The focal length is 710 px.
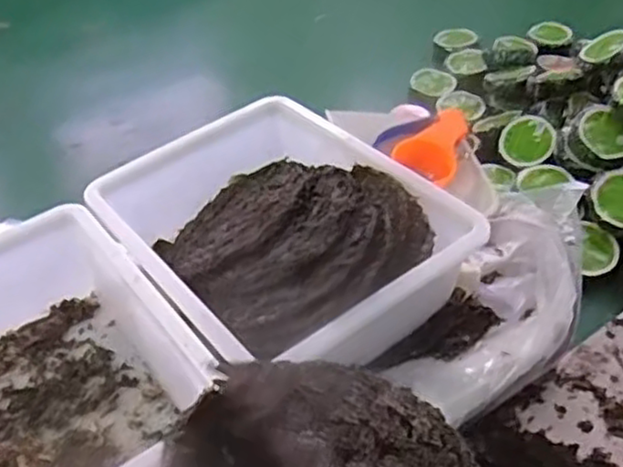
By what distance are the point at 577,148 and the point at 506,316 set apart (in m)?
1.501

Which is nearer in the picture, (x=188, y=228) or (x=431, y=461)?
(x=431, y=461)

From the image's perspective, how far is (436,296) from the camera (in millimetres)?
724

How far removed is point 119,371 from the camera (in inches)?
28.01

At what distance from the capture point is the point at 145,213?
0.855 m

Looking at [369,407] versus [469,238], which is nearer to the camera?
[369,407]

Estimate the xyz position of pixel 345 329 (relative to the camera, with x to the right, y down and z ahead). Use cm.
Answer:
(2.9, 8.4, 61.6)

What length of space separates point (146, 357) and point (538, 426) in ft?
1.531

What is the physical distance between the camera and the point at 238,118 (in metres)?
0.897

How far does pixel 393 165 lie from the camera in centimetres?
78.0

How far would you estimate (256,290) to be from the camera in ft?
2.214

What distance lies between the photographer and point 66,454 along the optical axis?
2.093 ft

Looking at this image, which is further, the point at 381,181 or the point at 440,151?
the point at 440,151

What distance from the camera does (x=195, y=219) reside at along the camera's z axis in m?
0.872

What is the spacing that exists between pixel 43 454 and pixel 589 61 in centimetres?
223.6

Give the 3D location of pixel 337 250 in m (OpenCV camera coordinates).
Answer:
(0.025, 0.016, 0.661)

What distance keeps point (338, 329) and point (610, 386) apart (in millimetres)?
452

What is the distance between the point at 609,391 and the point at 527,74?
1847 mm

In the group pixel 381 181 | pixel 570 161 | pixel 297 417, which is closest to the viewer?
pixel 297 417

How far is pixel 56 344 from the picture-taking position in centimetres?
75.5

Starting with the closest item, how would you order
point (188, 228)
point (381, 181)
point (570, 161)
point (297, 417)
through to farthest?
point (297, 417)
point (381, 181)
point (188, 228)
point (570, 161)

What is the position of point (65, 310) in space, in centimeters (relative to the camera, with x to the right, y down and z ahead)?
(-27.8, 8.7, 78.9)

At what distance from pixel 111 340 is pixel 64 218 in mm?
143
